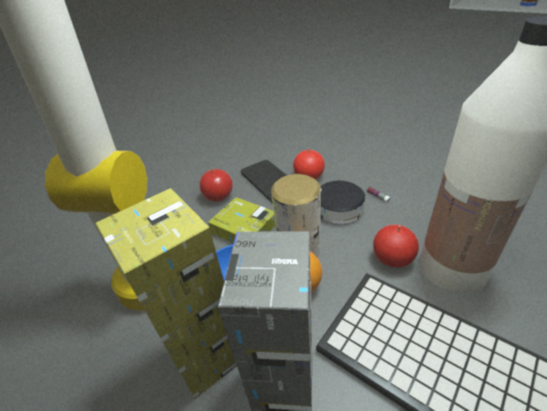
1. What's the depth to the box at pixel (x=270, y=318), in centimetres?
22.3 centimetres.
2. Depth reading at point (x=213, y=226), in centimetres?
55.2 centimetres.
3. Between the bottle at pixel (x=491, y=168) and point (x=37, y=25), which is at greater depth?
The bottle at pixel (x=491, y=168).
